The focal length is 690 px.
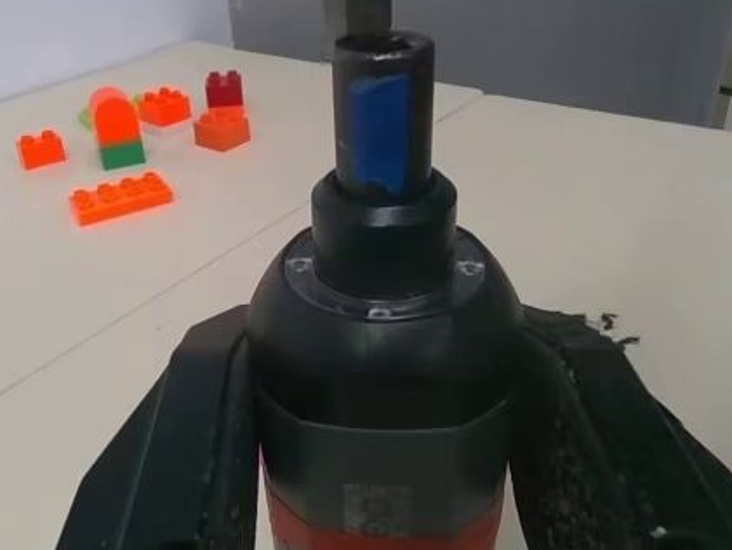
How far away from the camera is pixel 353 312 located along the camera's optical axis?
0.242ft

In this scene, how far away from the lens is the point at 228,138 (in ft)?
1.673

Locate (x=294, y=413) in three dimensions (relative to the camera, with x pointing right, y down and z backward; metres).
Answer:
(-0.008, 0.015, -0.077)

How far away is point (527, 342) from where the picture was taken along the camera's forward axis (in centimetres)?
8.1

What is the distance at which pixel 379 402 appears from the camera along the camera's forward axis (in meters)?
0.073

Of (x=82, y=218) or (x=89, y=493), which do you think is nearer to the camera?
(x=89, y=493)

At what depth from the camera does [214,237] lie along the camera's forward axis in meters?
0.395

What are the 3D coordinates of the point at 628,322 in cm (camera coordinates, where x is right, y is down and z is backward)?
(11.6, 2.1, -31.0)

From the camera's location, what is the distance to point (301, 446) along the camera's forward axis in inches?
3.07

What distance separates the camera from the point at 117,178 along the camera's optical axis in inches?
18.82

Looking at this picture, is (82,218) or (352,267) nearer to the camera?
(352,267)

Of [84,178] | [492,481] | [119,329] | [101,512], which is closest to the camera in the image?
[101,512]

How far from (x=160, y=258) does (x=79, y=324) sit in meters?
0.068

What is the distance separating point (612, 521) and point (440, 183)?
3.7cm

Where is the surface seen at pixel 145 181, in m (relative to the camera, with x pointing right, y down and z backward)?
(-0.146, -0.062, -0.447)

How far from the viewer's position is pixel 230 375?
0.075 meters

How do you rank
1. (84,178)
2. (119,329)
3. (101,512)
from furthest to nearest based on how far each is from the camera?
(84,178) > (119,329) > (101,512)

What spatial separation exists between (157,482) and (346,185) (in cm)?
3.5

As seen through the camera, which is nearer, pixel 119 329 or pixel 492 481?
pixel 492 481

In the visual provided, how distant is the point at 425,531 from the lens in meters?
0.081
